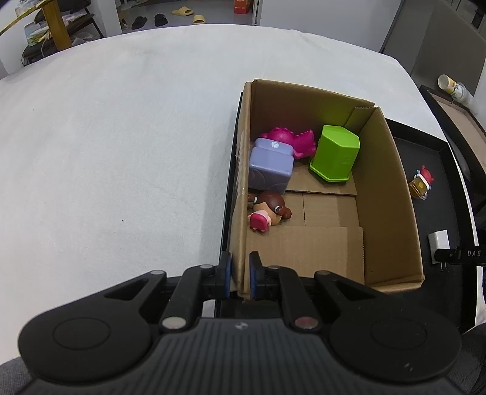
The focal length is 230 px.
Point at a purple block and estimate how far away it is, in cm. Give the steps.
Location: (270, 166)
Opposite edges: (265, 190), (273, 148)
Size in pixels = sqrt((273 - 265)^2 + (190 - 148)^2) = 43 px
True size ≈ 4.0 cm
Depth = focal length * true size / size in pixels = 230 * 4.0 / 43 = 21.4 cm
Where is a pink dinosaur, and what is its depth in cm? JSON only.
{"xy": [302, 143], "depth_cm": 23.0}
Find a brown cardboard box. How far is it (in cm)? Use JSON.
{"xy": [355, 229], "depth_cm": 22.0}
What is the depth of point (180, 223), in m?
0.229
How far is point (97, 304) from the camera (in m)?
0.059
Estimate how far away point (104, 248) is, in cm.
21.2
